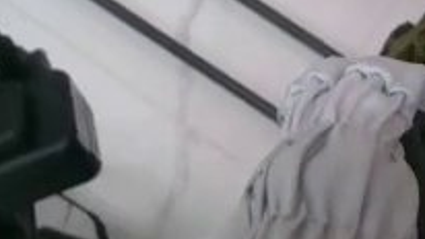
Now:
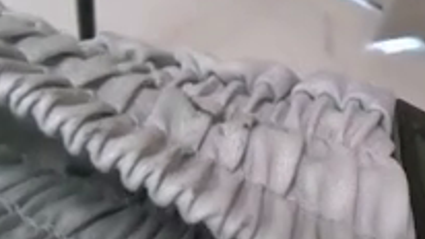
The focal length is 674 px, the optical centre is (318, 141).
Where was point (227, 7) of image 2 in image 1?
out of view
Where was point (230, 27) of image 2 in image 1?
out of view
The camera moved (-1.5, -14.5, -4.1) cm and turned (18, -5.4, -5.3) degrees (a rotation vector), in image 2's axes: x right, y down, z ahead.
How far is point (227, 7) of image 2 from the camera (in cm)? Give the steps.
In image 1: out of view, so can't triangulate
Depth ≈ 152.6 cm
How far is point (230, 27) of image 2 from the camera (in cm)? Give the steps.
In image 1: out of view, so can't triangulate
Depth ≈ 148.7 cm
